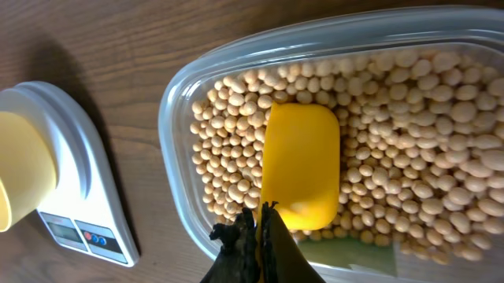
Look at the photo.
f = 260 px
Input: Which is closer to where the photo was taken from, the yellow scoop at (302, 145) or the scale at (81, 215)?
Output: the yellow scoop
